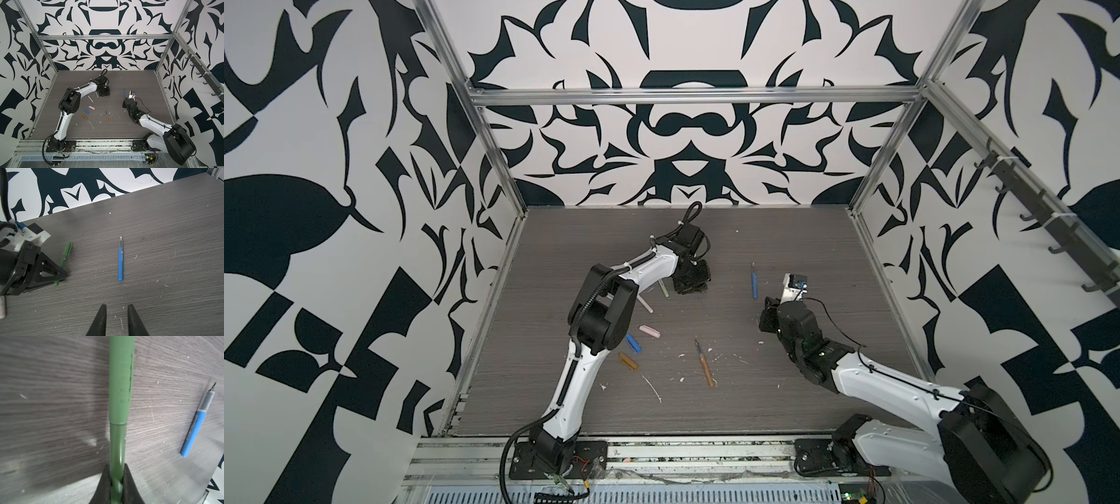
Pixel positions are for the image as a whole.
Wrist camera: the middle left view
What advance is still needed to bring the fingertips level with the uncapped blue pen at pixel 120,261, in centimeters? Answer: Estimated 14.4 centimeters.
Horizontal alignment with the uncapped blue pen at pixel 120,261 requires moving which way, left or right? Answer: My answer: right.
